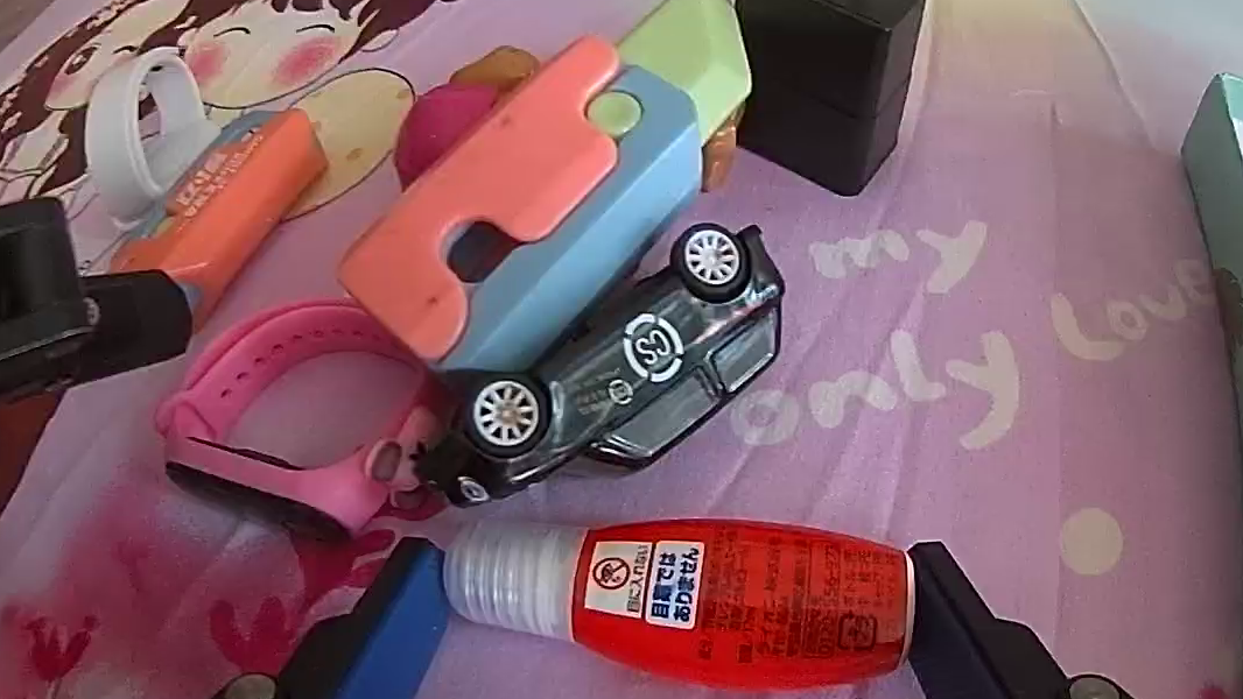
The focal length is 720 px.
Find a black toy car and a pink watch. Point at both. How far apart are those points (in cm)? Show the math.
Black toy car: pixel (618, 367), depth ≈ 11.3 cm
Pink watch: pixel (268, 419), depth ≈ 14.1 cm
Difference in the image plane ≈ 8.1 cm
Depth difference = 14.1 - 11.3 = 2.8 cm
Total distance = √(difference in the image plane² + depth difference²) = √(8.1² + 2.8²) = 8.6 cm
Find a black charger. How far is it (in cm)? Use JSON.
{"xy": [828, 70], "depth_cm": 14.6}
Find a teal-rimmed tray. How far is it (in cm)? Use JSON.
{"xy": [1224, 233], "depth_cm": 13.6}
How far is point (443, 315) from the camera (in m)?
0.114
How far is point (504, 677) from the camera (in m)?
0.112
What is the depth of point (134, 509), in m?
0.129
